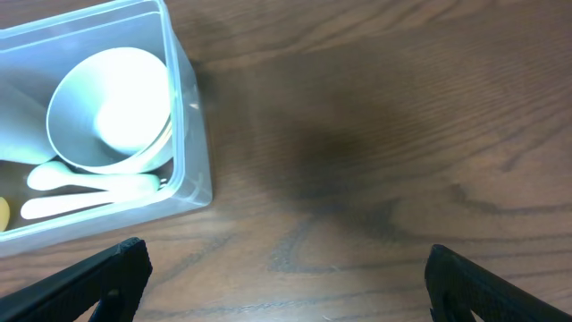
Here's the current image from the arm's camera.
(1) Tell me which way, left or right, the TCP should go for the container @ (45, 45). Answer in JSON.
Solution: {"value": "left"}
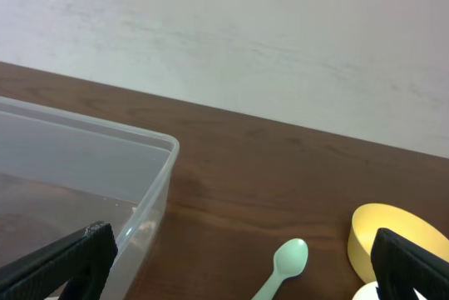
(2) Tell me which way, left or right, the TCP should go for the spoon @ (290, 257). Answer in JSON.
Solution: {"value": "right"}
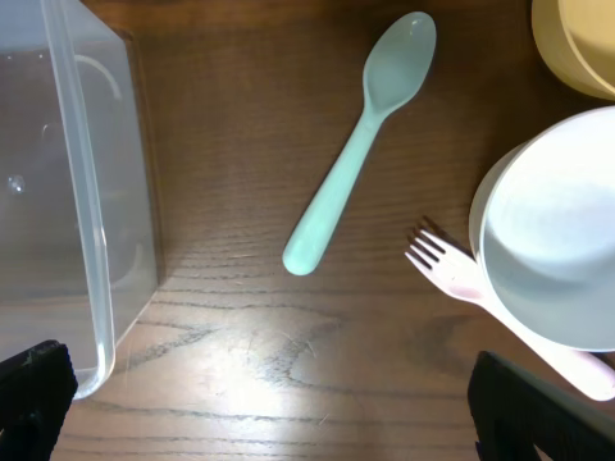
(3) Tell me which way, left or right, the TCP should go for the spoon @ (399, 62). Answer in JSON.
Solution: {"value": "right"}
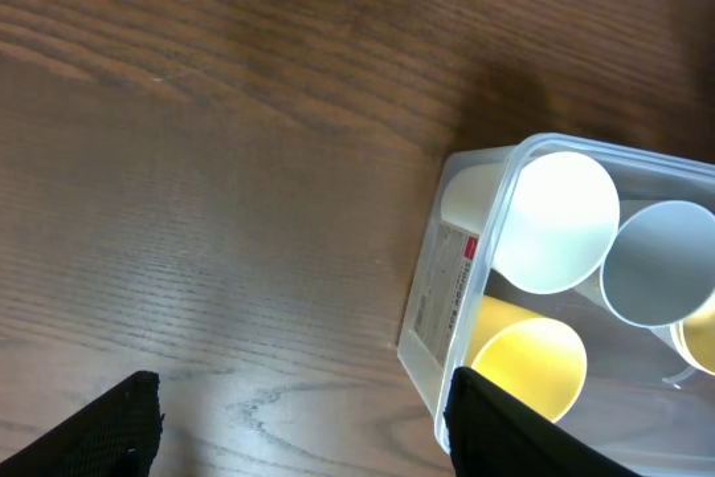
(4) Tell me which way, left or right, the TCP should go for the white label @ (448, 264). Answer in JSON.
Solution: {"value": "right"}
